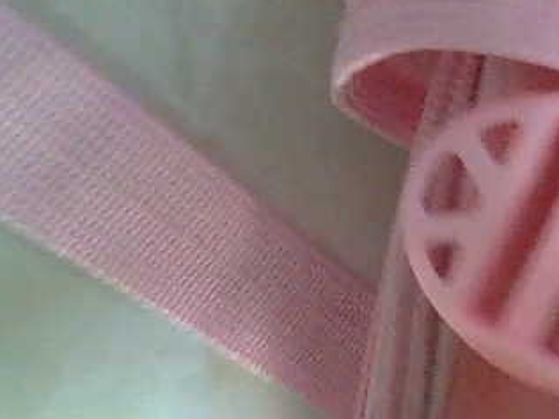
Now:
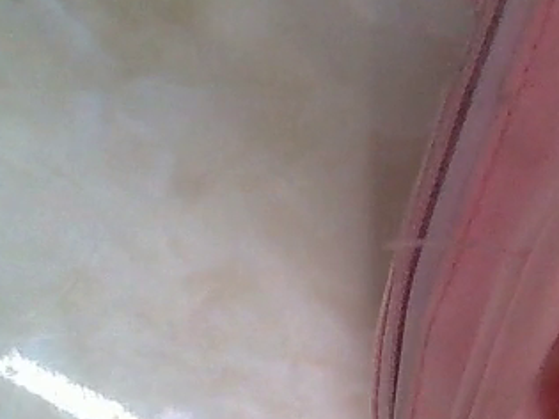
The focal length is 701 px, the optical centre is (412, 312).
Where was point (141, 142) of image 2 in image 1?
out of view
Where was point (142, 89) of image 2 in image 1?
out of view
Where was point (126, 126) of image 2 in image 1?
out of view
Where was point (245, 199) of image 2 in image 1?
out of view
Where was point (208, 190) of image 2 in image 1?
out of view
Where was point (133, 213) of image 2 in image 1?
out of view
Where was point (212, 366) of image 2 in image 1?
out of view
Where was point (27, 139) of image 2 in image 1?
out of view
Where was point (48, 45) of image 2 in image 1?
out of view
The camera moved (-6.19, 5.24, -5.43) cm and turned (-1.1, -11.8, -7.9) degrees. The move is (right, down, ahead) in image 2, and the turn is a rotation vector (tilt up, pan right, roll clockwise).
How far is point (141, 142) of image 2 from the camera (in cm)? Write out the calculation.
Same point in image 1: out of view, so can't triangulate
Depth by eye ≈ 15.3 cm
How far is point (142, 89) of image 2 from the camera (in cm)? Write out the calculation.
Same point in image 1: out of view, so can't triangulate
Depth by eye ≈ 15.0 cm
